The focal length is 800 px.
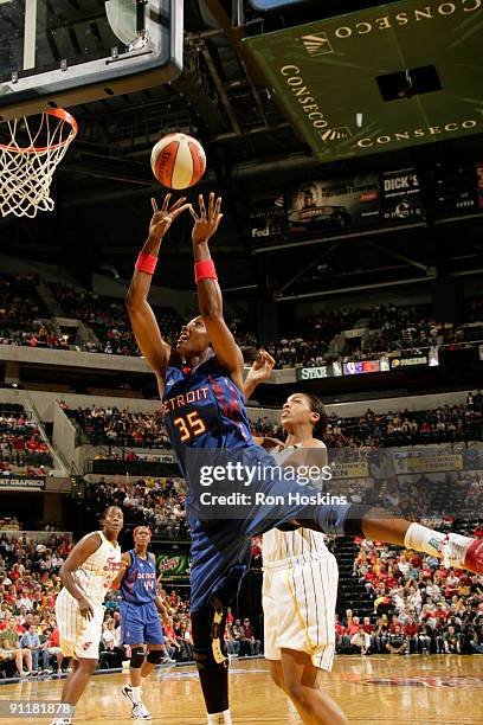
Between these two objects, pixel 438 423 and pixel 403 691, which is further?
pixel 438 423

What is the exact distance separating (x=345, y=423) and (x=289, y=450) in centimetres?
2463

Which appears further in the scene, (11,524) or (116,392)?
(116,392)

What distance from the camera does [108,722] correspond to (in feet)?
24.6

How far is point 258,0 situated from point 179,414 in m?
6.76

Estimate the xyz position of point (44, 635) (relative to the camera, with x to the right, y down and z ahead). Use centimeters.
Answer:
(-352, 487, 1419)

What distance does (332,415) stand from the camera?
2972 centimetres

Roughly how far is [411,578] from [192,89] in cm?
1395

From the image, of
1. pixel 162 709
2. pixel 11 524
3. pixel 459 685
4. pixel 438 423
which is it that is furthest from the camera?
pixel 438 423

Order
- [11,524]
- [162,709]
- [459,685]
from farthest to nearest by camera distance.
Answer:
[11,524] → [459,685] → [162,709]

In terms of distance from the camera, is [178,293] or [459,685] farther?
[178,293]

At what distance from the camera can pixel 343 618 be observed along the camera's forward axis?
18.7 m

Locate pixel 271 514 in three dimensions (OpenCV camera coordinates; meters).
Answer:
(0.14, 0.71, 3.70)

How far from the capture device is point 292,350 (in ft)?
102

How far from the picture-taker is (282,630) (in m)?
4.20

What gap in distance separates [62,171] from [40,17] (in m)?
21.7

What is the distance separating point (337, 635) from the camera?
1745 centimetres

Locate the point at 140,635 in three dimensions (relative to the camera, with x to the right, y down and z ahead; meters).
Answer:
(-1.09, 2.93, 8.54)

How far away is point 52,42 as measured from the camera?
239 inches

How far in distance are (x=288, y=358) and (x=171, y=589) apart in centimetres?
1254

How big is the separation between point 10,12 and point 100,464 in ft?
63.4

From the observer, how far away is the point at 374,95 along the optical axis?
1557 cm

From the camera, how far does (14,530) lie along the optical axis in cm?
2202
